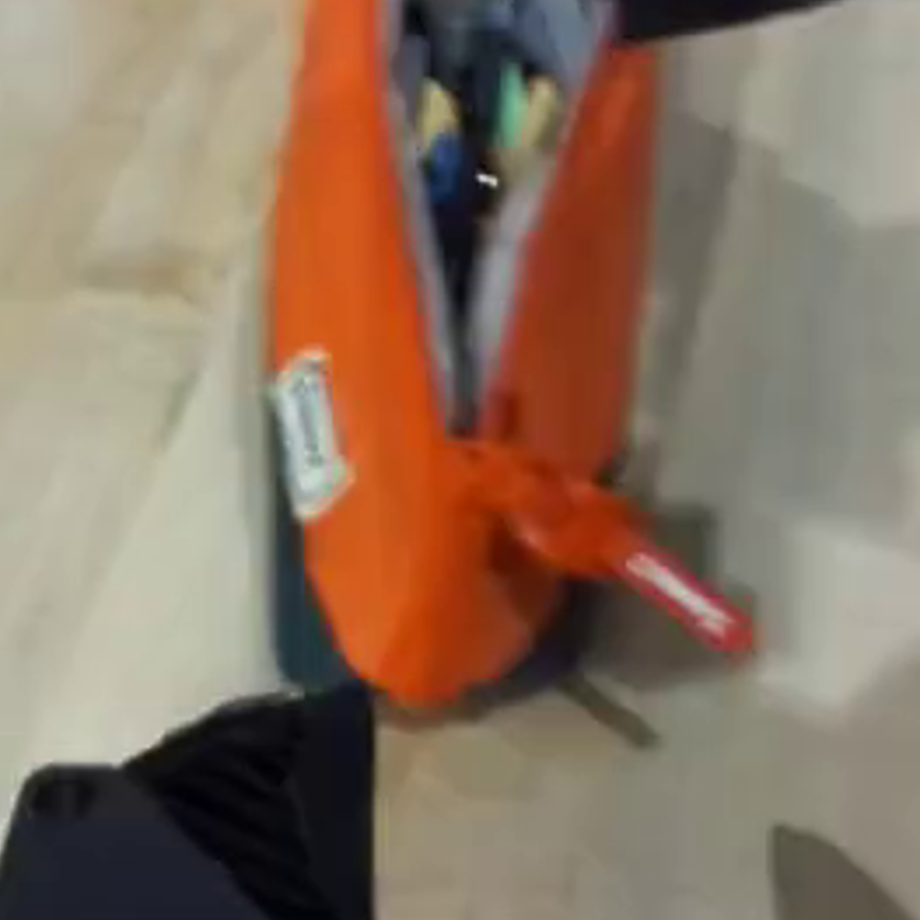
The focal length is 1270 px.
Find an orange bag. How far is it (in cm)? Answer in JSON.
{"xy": [453, 508], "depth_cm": 24.8}
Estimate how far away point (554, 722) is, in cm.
31.5
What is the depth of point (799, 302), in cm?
37.2
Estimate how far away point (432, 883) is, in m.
0.299
